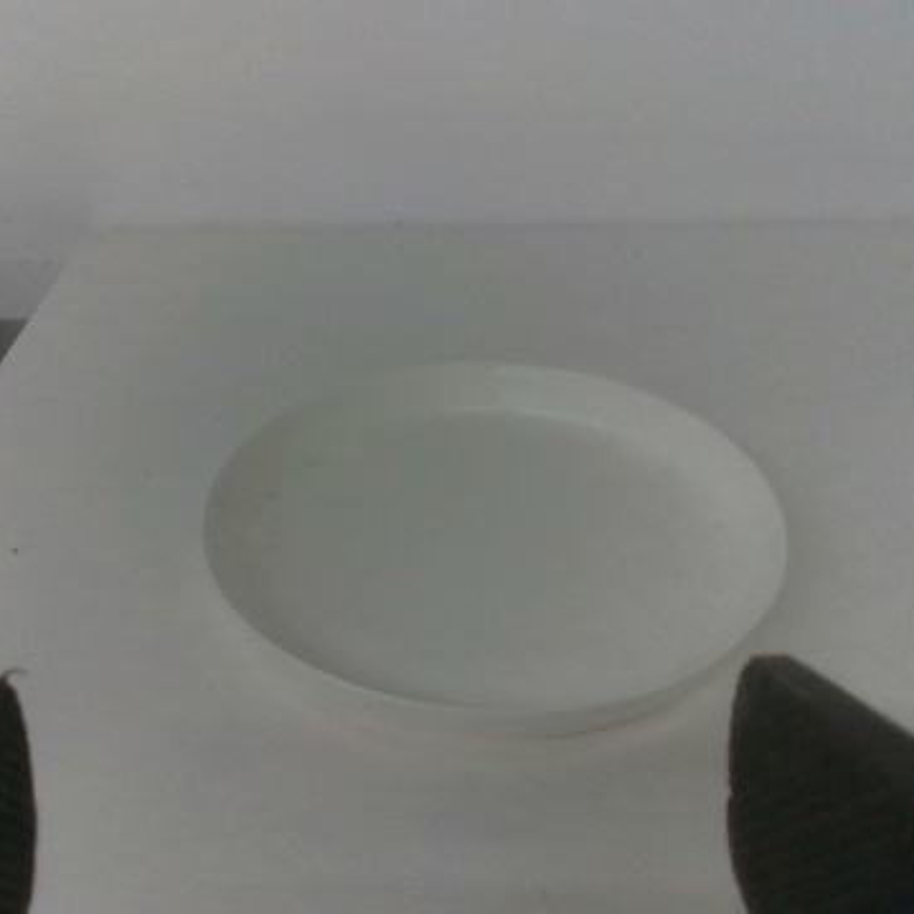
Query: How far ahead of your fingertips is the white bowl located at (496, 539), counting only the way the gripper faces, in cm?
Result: 25.1 centimeters
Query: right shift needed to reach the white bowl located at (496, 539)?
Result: Yes
